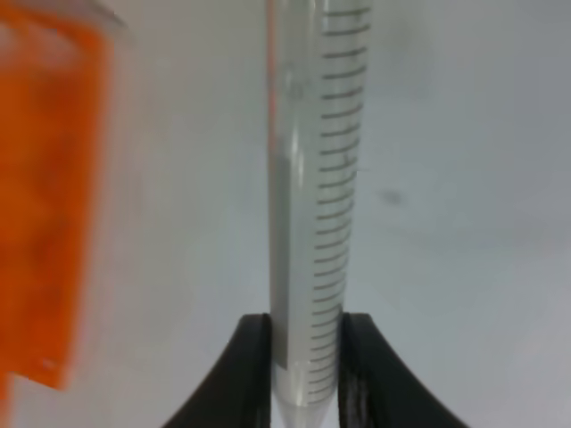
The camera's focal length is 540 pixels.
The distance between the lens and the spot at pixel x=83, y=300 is 28.7 centimeters.
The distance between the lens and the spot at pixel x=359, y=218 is 25.0 centimeters.
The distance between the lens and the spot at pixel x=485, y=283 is 24.5 centimeters.
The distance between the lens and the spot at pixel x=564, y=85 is 22.2 centimeters.
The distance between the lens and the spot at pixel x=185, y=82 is 25.1 centimeters.
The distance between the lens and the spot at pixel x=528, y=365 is 10.2 centimeters.
